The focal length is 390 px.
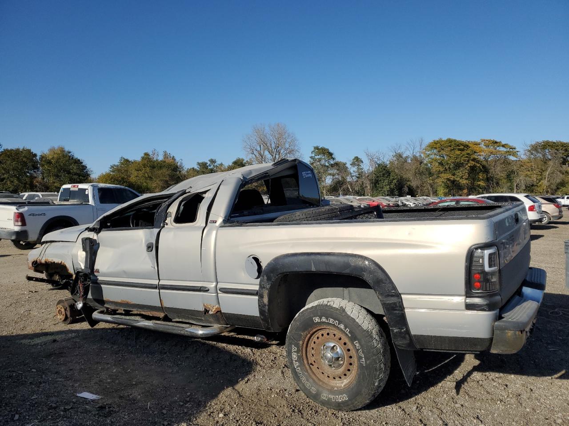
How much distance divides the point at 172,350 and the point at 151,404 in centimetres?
113

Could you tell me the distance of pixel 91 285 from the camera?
4.43 meters

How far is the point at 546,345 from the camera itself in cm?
391

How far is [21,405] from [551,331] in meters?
5.20

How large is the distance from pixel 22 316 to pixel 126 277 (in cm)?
263

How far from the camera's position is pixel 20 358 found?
157 inches

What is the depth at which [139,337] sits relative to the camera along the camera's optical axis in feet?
15.0

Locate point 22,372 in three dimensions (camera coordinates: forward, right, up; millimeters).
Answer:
(3625, -2471, -1509)

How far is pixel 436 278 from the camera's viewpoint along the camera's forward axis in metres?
2.48

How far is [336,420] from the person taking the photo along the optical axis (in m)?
2.80

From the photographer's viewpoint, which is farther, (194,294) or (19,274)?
(19,274)

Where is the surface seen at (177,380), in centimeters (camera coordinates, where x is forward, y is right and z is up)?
(351, -97, -152)

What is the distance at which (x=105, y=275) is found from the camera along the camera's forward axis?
4.25 meters

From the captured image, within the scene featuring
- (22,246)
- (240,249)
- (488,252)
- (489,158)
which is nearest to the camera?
(488,252)

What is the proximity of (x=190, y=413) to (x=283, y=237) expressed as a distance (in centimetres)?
152

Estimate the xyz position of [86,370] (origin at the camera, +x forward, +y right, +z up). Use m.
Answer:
(3.72, -1.91, -1.53)

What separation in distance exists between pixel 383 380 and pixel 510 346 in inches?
33.2

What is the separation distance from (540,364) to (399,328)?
1.91 meters

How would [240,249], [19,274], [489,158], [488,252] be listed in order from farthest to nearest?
1. [489,158]
2. [19,274]
3. [240,249]
4. [488,252]

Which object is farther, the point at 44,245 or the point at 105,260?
the point at 44,245

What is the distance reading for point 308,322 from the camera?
295 cm

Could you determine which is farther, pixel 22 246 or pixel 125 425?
pixel 22 246

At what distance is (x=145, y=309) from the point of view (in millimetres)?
4012
